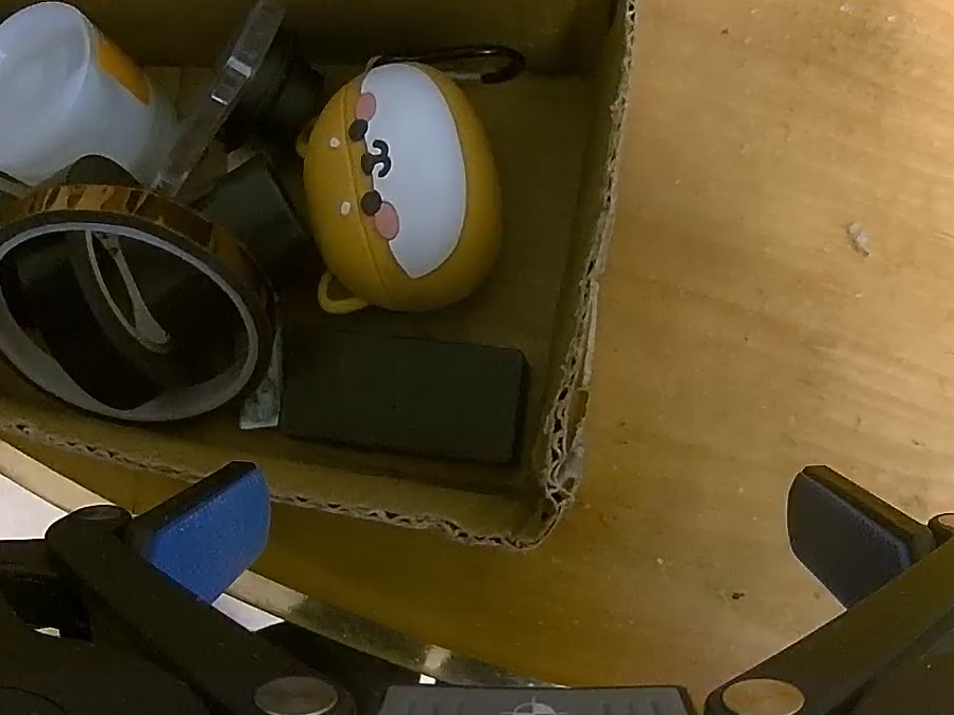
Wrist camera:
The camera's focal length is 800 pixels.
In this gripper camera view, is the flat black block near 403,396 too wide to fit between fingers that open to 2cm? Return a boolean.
True
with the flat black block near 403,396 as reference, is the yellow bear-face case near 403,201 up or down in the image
Up
